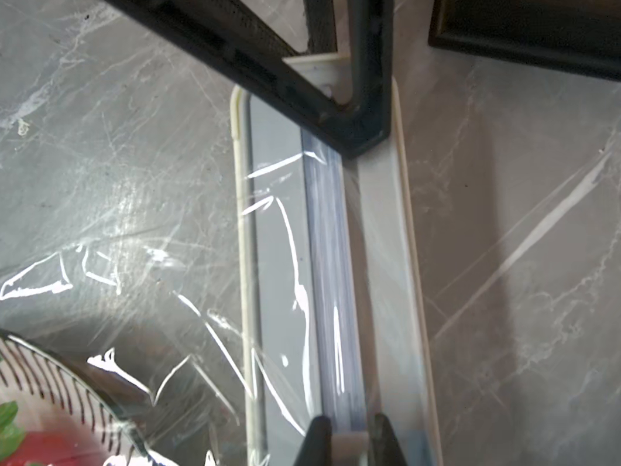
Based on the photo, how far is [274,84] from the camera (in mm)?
93

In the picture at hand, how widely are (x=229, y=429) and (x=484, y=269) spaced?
0.407 ft

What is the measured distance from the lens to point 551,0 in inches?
5.79

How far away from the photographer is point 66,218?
0.629 feet

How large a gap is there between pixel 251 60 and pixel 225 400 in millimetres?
131

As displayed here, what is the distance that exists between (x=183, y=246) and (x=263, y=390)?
0.09m

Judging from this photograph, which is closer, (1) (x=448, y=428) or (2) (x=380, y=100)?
(2) (x=380, y=100)

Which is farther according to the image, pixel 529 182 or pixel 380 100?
pixel 529 182

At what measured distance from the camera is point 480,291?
0.549 feet

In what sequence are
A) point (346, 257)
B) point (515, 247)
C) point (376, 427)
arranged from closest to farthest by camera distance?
point (376, 427) → point (346, 257) → point (515, 247)

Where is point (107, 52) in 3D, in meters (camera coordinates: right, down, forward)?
(-0.101, -0.085, 0.205)

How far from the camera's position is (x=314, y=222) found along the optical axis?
0.367 feet

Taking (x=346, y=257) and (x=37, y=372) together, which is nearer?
(x=346, y=257)

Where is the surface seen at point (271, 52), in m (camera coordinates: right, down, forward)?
(-0.008, -0.038, 0.088)

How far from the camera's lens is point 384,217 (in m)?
0.11

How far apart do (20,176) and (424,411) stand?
202mm

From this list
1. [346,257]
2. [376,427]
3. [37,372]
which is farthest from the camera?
[37,372]

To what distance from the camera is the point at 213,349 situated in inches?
6.82

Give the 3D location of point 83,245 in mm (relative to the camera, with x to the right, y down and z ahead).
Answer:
(-100, 4, 188)

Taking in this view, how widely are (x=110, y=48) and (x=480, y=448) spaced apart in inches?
9.59

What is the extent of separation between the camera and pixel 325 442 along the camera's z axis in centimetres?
8.5

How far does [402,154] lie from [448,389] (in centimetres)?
10.0

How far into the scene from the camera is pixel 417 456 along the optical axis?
0.10m
